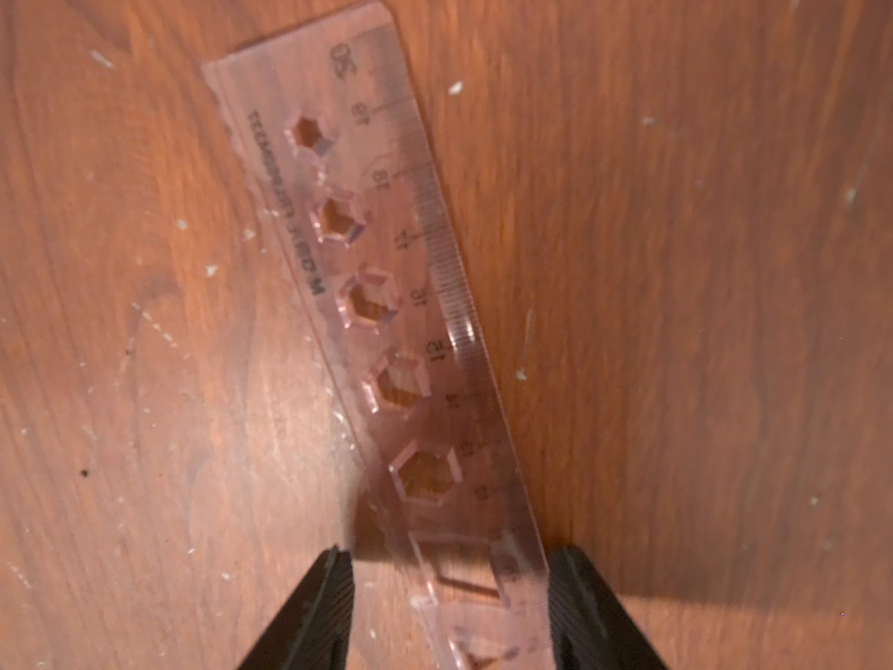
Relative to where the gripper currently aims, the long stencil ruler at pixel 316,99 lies 2.5 cm left and 8.6 cm up.
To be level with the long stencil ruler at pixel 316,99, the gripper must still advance 2.0 cm.
